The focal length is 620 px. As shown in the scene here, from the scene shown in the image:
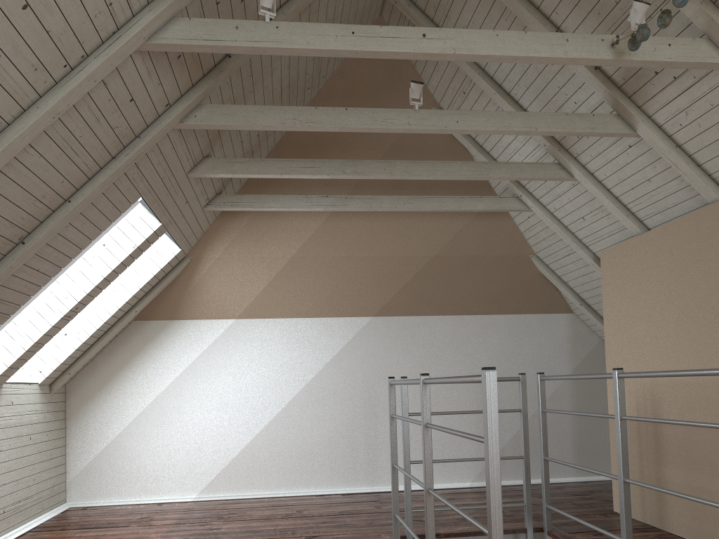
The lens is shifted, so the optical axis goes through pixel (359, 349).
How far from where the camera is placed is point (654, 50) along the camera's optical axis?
2.13m

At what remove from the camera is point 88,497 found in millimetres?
4313

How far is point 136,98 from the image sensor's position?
7.28 ft

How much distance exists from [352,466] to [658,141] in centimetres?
289

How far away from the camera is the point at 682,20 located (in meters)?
2.22

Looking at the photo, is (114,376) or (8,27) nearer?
(8,27)

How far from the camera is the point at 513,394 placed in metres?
4.72

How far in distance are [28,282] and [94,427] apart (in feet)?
6.32

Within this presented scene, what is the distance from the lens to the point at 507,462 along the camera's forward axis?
15.4 feet

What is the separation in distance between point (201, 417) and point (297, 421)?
2.26 ft

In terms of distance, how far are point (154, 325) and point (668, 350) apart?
3306 millimetres

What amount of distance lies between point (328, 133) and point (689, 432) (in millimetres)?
2649

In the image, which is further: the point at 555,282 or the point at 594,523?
the point at 555,282

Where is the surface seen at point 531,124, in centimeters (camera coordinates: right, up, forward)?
(76, 99, 271)

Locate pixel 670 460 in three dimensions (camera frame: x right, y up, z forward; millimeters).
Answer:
(1552, -553, 3077)

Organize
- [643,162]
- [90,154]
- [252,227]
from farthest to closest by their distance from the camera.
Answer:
[252,227] → [643,162] → [90,154]

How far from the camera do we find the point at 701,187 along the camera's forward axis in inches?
108

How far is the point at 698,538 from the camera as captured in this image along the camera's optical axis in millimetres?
2879

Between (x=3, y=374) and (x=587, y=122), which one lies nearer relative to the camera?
(x=587, y=122)

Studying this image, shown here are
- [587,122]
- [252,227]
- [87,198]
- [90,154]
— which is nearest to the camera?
[90,154]

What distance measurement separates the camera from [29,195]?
216 centimetres

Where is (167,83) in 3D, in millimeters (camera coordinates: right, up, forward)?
(-715, 993, 2300)

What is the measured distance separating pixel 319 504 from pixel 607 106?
2.88 metres
